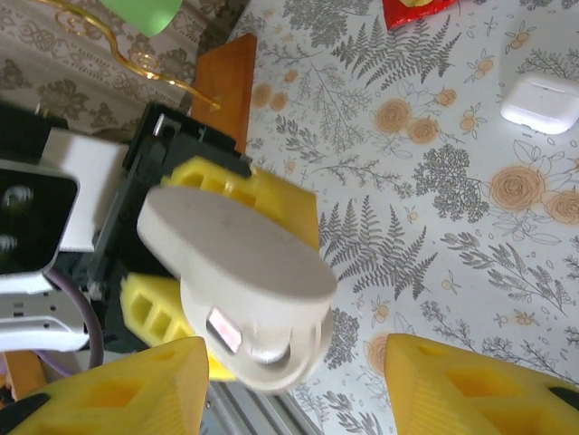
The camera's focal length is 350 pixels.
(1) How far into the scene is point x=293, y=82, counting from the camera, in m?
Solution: About 0.49 meters.
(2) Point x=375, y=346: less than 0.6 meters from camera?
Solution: Yes.
